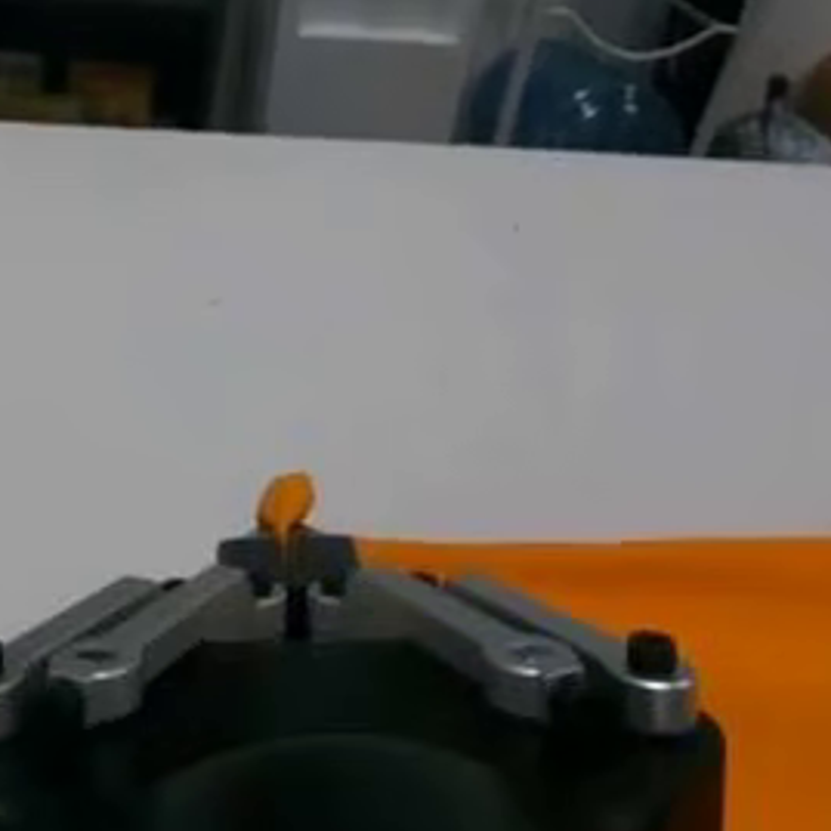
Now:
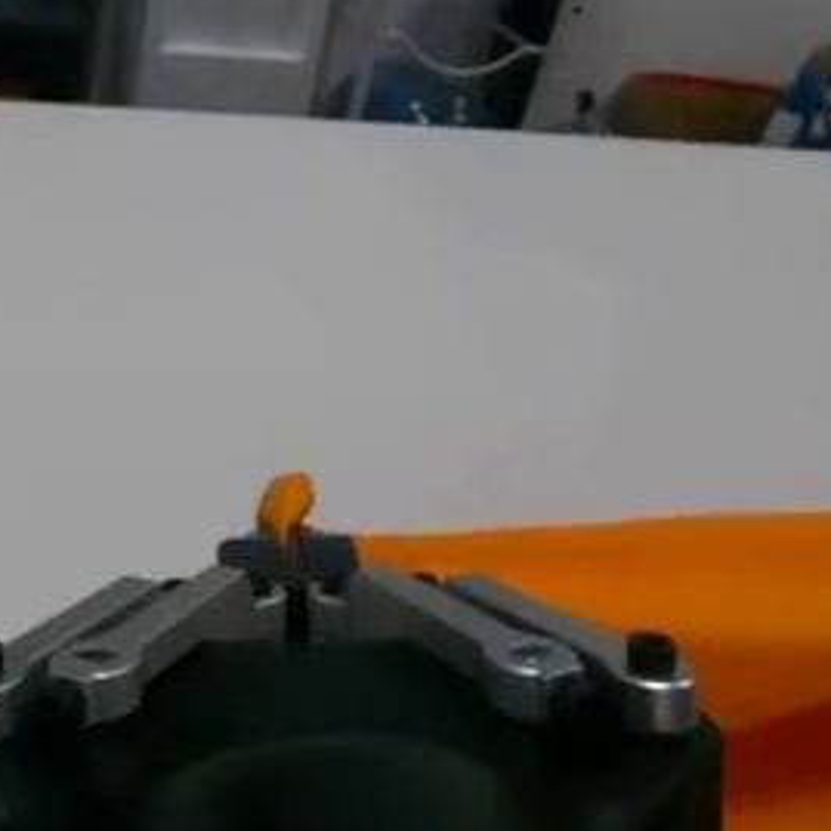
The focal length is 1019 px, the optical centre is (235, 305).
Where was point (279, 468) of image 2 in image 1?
hidden
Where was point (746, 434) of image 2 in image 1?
out of view
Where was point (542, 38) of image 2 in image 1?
[732, 16]
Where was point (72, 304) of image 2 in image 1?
[235, 471]
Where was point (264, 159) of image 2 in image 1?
[488, 213]
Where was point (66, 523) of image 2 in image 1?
out of view
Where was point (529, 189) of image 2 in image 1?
out of view
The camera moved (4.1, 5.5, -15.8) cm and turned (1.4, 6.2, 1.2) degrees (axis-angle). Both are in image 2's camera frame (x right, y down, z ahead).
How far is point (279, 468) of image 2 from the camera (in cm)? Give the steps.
Same point in image 1: hidden, so can't triangulate
Estimated depth ≈ 38.0 cm
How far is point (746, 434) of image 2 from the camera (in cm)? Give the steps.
Same point in image 1: out of view, so can't triangulate
Estimated depth ≈ 44.2 cm
